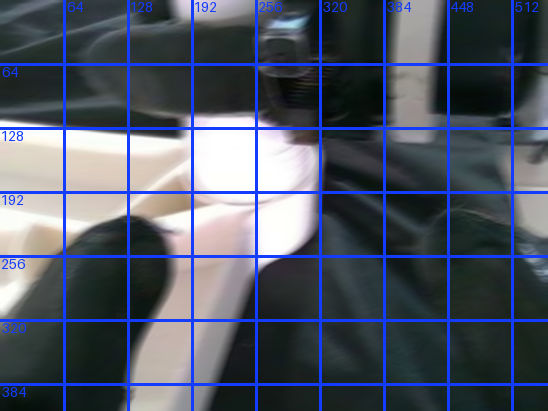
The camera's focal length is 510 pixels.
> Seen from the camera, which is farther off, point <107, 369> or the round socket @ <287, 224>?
the round socket @ <287, 224>
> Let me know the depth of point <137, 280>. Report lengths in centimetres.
roughly 7.9 cm
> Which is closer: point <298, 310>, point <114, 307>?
point <114, 307>
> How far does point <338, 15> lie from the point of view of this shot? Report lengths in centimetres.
roughly 12.2 cm
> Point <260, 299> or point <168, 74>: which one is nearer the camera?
point <168, 74>
